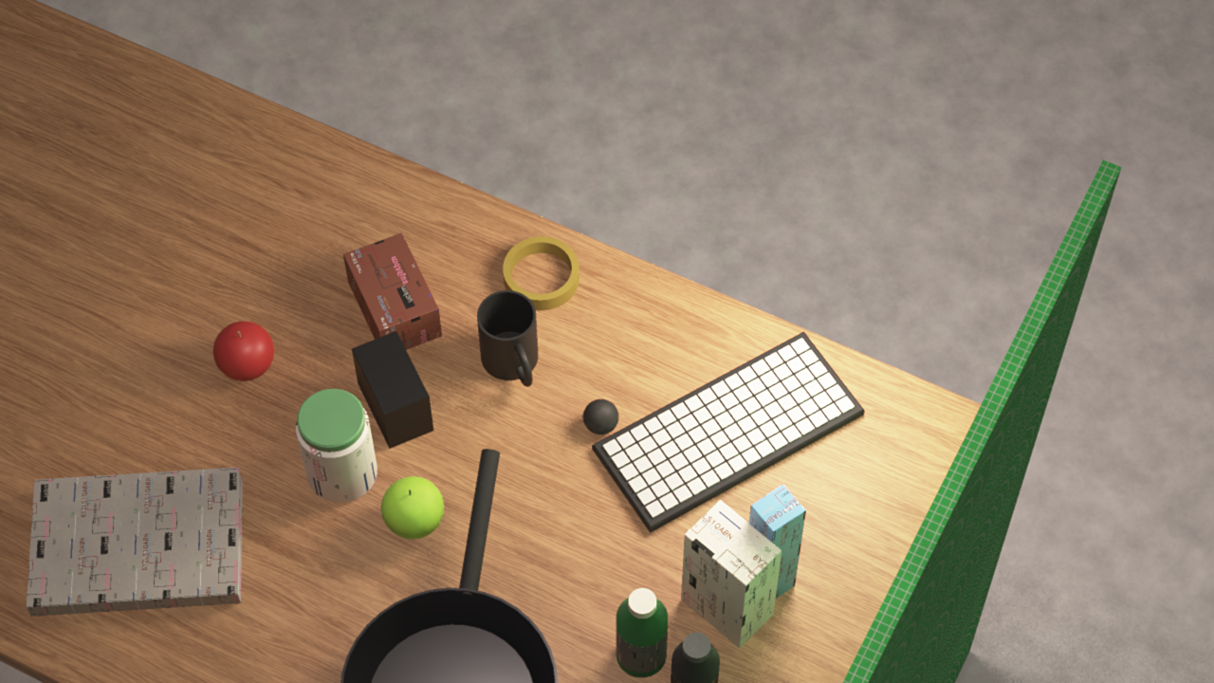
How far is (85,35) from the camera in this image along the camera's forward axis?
10.256ft

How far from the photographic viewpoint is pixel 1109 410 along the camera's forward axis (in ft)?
11.803

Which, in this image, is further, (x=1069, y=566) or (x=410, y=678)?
(x=1069, y=566)

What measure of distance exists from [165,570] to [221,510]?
3.75 inches

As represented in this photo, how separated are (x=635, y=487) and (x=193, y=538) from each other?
0.513m

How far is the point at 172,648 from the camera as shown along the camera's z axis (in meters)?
2.669

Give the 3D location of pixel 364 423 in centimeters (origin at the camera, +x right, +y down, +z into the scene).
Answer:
(-27.4, 9.3, 267.3)

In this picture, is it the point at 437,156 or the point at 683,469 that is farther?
the point at 437,156

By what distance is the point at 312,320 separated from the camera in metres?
2.895

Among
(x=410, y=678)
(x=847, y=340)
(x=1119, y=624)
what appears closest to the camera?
(x=410, y=678)

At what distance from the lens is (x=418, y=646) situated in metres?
2.665

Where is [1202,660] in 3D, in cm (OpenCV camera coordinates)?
(85.1, 45.6, 338.3)

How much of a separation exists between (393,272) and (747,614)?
2.022ft

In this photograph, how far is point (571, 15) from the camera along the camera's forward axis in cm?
399.9

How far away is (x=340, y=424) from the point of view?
2663mm

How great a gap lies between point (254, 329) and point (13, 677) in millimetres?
861

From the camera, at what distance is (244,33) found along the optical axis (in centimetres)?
398.1
